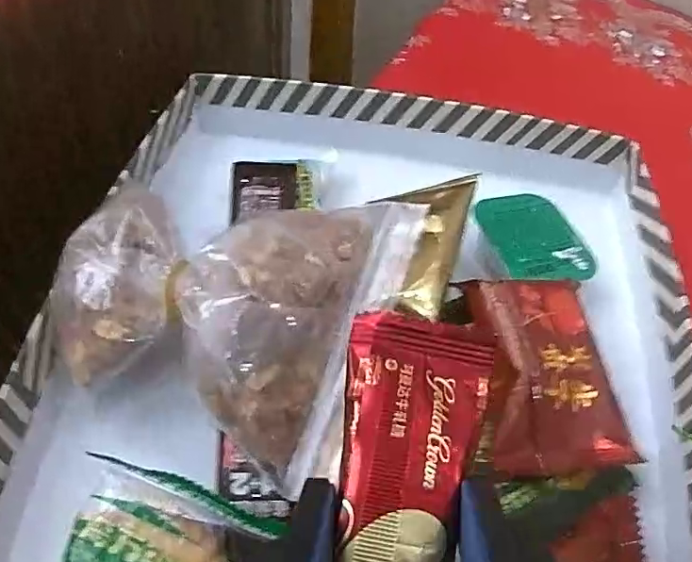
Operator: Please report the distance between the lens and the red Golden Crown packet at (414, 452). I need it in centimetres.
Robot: 11.8 cm
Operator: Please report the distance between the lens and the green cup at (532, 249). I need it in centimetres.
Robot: 22.6 cm
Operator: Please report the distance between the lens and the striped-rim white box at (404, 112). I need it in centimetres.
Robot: 27.0 cm
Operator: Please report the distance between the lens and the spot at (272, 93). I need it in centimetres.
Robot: 27.3 cm
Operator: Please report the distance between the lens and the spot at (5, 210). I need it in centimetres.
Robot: 34.8 cm
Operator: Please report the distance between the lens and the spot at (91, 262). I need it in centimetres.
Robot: 17.1 cm
